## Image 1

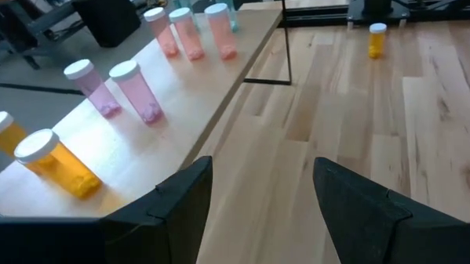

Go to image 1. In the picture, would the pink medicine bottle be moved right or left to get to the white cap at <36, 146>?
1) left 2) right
1
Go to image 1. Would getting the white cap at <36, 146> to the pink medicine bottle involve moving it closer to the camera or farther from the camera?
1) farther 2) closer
1
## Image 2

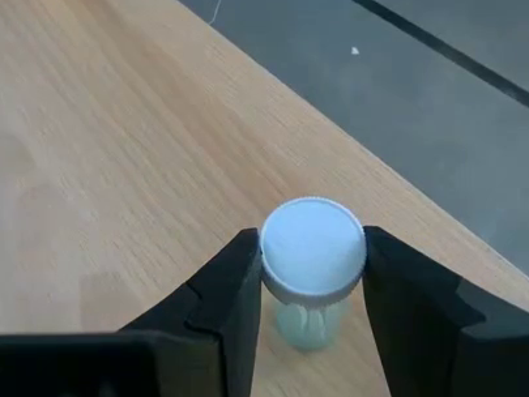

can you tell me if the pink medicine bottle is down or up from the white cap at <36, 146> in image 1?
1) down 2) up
2
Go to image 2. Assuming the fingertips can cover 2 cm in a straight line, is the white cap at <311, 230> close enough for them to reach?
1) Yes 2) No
1
